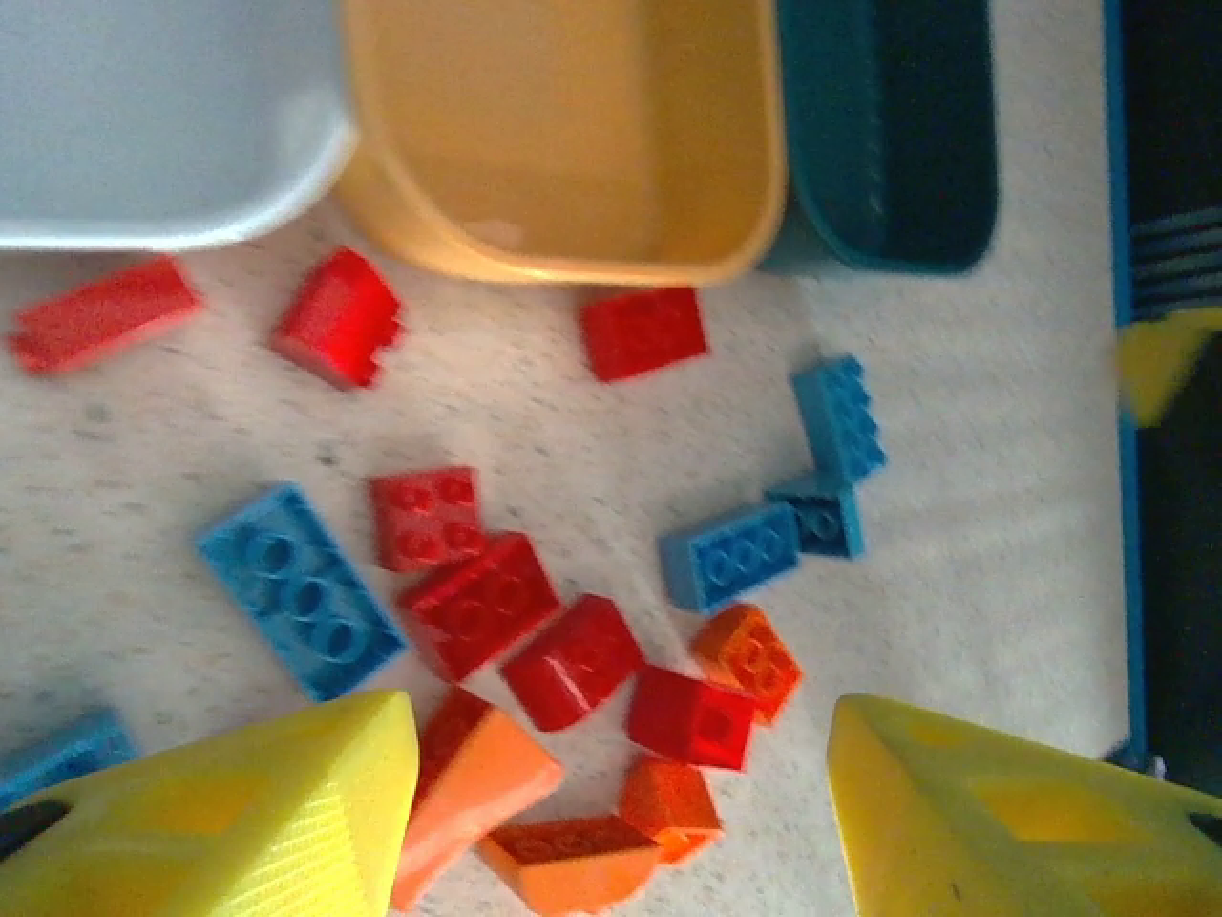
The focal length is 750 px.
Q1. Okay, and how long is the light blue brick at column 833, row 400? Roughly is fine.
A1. 6 cm.

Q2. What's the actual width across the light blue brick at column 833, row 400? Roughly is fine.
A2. 3 cm.

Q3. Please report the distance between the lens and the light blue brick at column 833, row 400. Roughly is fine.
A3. 37 cm.

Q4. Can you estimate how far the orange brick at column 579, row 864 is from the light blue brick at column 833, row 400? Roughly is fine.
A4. 24 cm.

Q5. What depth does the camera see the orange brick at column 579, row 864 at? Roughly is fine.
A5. 26 cm.

